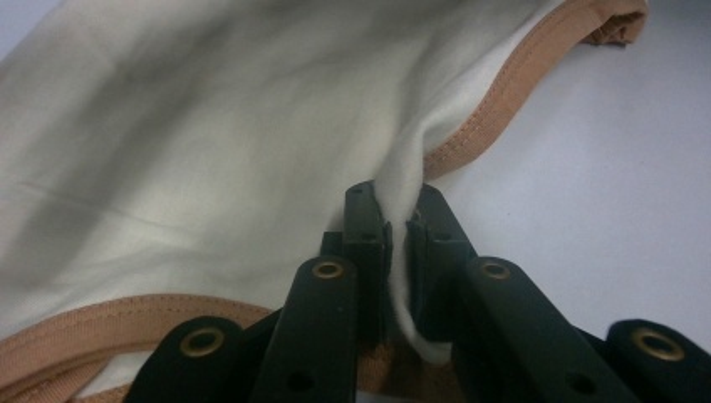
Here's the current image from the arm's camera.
- farther-by the cream cloth bag located at column 208, row 151 vs point column 349, row 225: 0.05 meters.
- point column 64, row 96 camera range: 0.15 meters.
- camera depth of point column 584, row 104: 0.12 meters.
- range point column 64, row 96 to the cream cloth bag located at column 208, row 151: 0.08 meters.
- lens-to-point column 280, row 101 distance: 0.13 meters.
- Euclidean distance point column 280, row 101 to point column 0, row 225: 0.11 meters.
- point column 349, row 225 distance from point column 584, row 104: 0.10 meters.
- sensor-to-point column 0, row 225 distance: 0.13 meters.
